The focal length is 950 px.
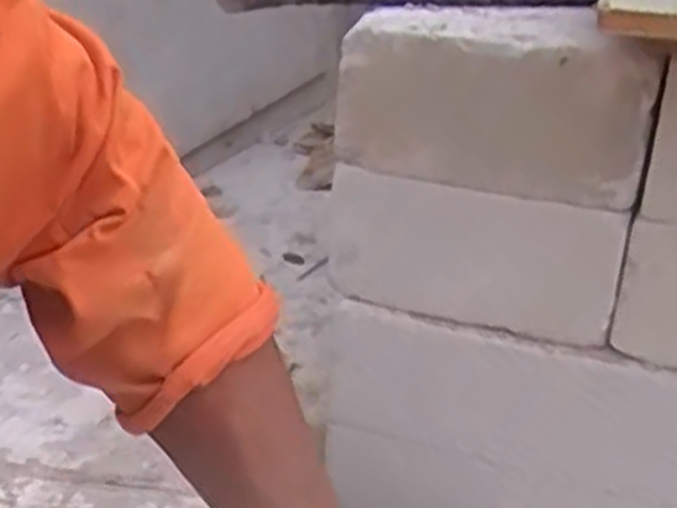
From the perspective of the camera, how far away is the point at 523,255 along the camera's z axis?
62.3cm

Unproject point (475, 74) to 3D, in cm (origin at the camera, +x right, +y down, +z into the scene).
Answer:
(8.4, -11.1, 59.5)

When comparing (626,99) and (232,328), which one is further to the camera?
(626,99)

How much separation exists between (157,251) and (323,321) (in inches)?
13.31

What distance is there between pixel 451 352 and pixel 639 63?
0.229 metres

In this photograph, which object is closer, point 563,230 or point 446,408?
point 563,230

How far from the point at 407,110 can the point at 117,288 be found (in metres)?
0.310

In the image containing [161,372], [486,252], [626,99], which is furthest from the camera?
[486,252]

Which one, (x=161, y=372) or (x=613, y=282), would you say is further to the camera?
(x=613, y=282)

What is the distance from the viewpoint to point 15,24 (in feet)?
1.047

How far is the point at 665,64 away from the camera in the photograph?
54.7 centimetres

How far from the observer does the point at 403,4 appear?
2.186 feet

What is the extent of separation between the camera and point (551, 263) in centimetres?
61.8

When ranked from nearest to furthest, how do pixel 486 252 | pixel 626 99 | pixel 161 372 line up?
pixel 161 372 < pixel 626 99 < pixel 486 252

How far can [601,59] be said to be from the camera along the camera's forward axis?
56.5cm

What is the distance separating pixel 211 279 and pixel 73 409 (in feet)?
1.781

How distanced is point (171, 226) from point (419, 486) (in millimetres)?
397

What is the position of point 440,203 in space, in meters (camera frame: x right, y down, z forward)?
(0.067, -0.033, 0.629)

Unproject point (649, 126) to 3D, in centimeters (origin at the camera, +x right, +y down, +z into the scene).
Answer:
(18.3, -7.5, 57.1)

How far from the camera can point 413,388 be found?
68.5 centimetres

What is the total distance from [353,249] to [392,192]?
0.054 meters

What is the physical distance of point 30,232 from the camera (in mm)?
351

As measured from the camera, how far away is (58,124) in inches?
13.13
